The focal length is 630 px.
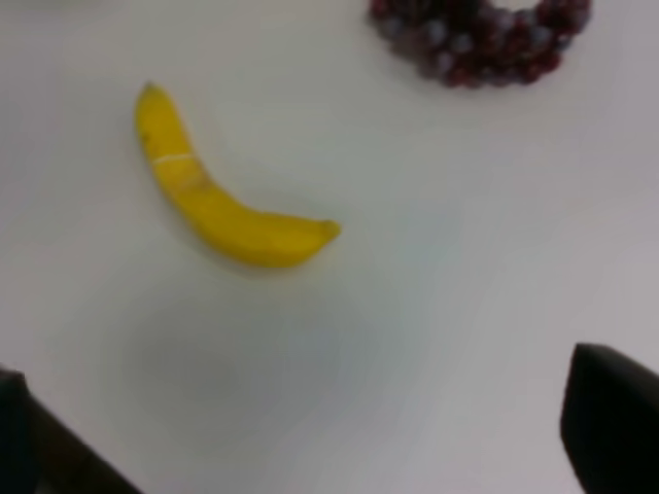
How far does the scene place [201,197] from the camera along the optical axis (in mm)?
397

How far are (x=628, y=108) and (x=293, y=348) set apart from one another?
0.289m

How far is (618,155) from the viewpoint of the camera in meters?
0.430

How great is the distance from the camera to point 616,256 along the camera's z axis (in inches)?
15.54

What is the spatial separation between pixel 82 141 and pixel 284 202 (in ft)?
0.508

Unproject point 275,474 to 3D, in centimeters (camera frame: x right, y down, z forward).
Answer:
(-3.2, 11.6, 34.2)

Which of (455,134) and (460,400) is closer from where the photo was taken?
(460,400)

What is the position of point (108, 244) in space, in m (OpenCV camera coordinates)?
(-0.147, -0.010, 0.413)

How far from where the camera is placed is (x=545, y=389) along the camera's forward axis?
1.174 feet

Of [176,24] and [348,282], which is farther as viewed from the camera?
[176,24]

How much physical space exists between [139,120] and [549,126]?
11.07 inches

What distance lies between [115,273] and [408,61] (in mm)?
260

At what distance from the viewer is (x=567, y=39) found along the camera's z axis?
43.7cm

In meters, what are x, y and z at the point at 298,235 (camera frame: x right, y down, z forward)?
(-0.023, -0.015, 0.386)

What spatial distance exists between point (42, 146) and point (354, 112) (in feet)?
0.729

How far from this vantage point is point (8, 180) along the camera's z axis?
0.438 m

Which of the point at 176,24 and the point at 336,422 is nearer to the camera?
the point at 336,422

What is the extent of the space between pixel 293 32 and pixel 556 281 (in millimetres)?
274

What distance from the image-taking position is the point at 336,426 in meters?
0.352

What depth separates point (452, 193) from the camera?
16.56 inches

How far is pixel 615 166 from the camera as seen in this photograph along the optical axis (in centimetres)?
42.6
